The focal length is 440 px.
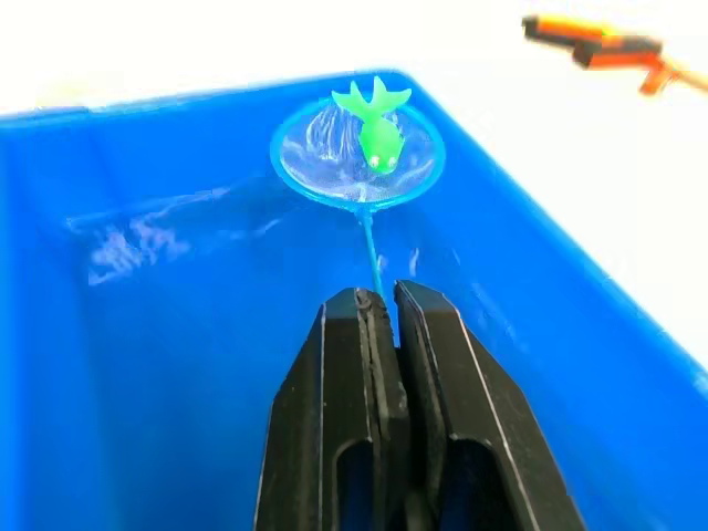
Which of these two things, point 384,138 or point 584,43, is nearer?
point 384,138

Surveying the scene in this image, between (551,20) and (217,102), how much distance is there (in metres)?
0.510

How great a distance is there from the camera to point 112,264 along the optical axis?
0.679 ft

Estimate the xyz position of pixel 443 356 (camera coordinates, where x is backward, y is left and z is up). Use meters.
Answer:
(-0.065, -0.013, -0.014)

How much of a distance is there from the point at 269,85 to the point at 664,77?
0.499 metres

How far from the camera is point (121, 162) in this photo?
0.659 feet

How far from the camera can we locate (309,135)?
0.616 feet

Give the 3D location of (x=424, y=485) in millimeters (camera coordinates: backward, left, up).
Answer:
(-61, -10, -32)

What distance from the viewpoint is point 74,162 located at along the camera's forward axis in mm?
194

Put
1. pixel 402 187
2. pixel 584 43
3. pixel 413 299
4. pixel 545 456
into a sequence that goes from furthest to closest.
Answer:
pixel 584 43 > pixel 402 187 > pixel 413 299 > pixel 545 456

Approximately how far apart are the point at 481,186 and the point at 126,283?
0.168m

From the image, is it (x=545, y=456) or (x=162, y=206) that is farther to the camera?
(x=162, y=206)

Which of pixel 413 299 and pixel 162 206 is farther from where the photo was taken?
pixel 162 206

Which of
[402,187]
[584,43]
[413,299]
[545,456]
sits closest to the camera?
[545,456]

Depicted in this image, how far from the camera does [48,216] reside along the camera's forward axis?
0.665ft

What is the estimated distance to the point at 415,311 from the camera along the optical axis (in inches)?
2.91

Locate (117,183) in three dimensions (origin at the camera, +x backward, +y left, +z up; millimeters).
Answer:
(-209, 114, 38)

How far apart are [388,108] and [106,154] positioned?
129 mm

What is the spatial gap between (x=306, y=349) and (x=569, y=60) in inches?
21.65

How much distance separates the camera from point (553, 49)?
0.501m

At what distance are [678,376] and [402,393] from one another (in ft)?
0.398

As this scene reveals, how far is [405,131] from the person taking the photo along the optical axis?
7.39 inches

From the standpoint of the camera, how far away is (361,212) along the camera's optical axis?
172 mm
